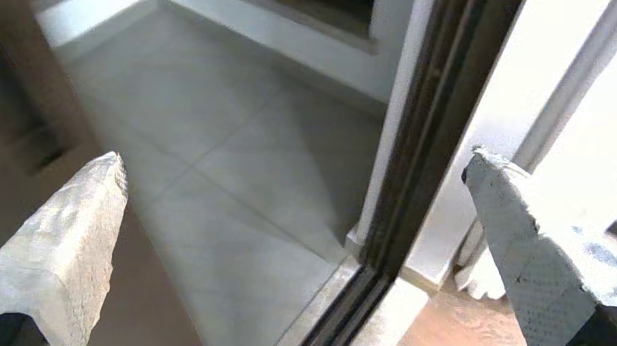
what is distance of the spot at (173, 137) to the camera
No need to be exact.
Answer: 158 centimetres or so.
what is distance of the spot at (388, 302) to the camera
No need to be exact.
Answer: 121 centimetres or so.
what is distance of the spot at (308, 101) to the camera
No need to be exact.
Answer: 172 centimetres or so.
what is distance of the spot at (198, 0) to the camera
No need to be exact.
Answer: 186 centimetres or so.
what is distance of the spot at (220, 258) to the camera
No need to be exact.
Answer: 133 centimetres or so.
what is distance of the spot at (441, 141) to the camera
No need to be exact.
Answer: 78 centimetres or so.
